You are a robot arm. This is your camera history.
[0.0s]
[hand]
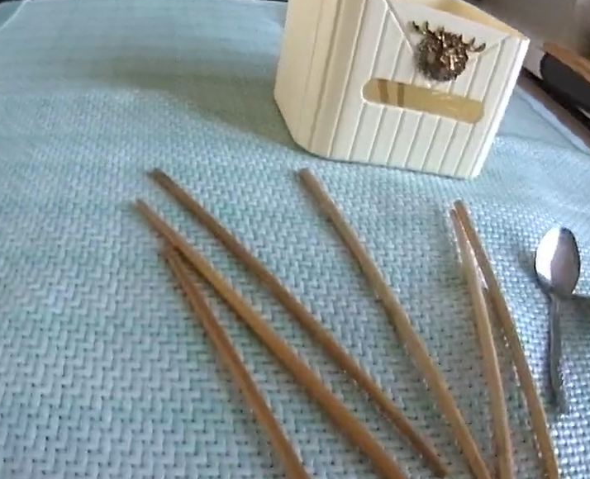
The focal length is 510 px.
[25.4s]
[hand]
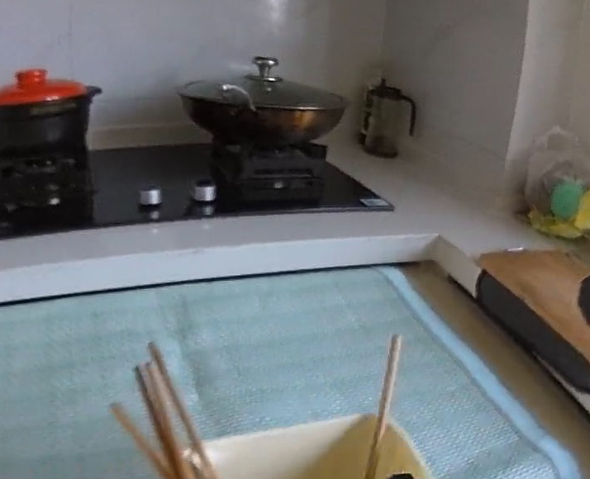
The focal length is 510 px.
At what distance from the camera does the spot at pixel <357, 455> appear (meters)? 0.343m.
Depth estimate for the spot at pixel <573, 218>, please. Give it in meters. 0.875m.
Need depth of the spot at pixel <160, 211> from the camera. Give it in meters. 0.779m.
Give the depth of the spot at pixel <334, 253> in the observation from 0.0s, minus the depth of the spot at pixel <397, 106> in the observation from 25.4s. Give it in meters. -0.951m.
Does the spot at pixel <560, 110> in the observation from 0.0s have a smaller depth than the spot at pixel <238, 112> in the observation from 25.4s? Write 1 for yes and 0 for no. 1
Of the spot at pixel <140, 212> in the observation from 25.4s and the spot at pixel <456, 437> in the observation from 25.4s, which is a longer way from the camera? The spot at pixel <140, 212> in the observation from 25.4s.
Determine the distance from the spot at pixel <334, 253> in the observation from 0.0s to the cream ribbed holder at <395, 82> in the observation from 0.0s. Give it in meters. 0.137m.
